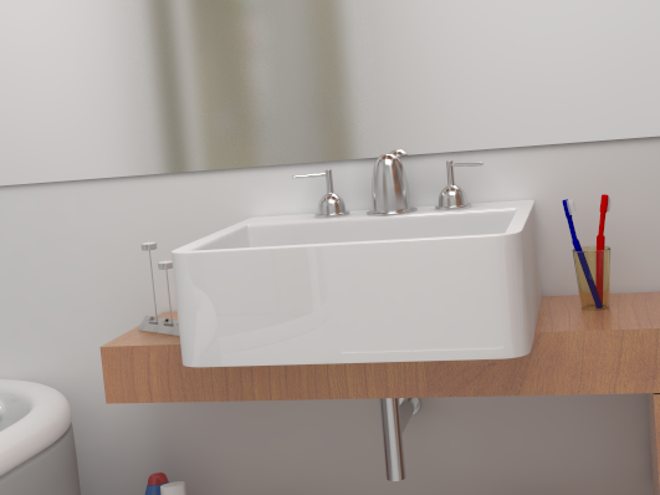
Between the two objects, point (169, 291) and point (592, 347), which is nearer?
point (592, 347)

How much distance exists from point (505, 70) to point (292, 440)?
999mm

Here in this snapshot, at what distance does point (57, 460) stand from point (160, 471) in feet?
1.35

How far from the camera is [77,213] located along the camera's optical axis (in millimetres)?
2683

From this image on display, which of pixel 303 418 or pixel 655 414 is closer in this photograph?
pixel 655 414

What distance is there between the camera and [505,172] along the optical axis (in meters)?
2.43

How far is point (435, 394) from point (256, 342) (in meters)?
0.38

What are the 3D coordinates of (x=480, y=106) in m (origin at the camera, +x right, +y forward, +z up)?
(0.33, 2.41, 0.31)

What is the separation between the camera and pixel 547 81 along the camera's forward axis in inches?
93.4

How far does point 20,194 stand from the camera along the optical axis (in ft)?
8.89

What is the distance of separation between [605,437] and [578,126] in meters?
0.69

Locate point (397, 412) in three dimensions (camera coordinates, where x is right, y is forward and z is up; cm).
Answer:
(14, 231, -34)

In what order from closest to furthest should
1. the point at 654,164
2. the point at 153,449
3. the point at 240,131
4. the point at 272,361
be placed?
the point at 272,361 < the point at 654,164 < the point at 240,131 < the point at 153,449

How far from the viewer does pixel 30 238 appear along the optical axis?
2.72m

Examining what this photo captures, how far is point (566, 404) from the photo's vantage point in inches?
97.6

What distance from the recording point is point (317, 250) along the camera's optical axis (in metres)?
1.99

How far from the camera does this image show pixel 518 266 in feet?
6.33

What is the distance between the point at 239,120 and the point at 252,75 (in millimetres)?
109

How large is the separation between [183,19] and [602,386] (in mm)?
1244

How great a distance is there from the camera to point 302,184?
2.54m

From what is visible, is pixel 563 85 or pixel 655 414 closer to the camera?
pixel 655 414

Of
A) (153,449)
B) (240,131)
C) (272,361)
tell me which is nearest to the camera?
(272,361)

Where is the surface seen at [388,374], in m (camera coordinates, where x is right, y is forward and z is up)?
(0.11, 2.19, -0.25)
